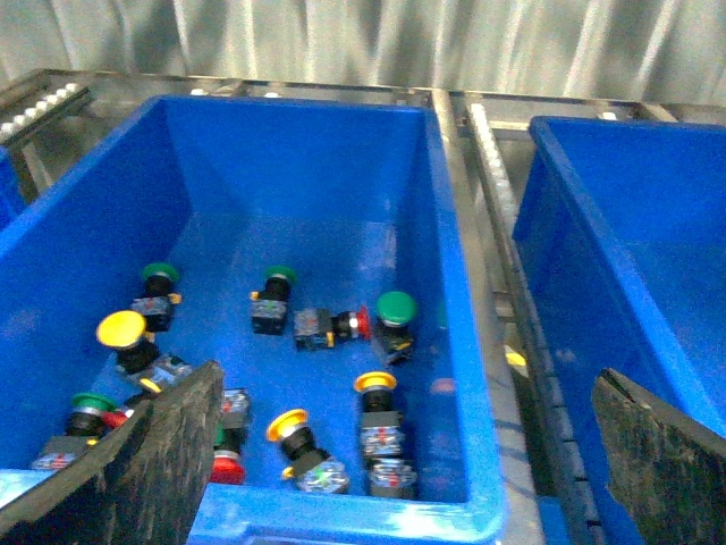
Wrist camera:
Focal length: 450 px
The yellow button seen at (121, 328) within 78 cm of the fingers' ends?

Yep.

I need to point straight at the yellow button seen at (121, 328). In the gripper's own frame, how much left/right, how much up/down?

Left by 22.7 cm; down by 17.3 cm.

